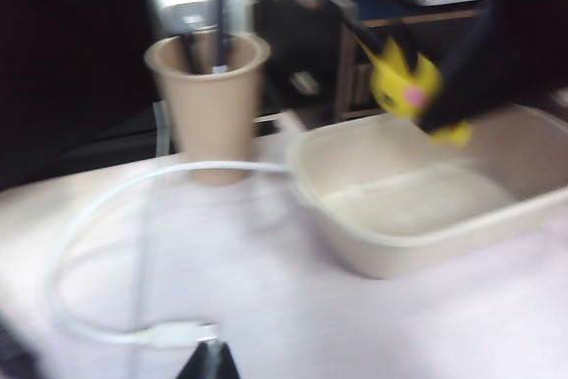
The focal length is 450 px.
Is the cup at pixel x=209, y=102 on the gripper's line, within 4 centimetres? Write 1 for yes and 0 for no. 1
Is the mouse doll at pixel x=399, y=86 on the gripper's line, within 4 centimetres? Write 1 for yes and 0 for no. 0
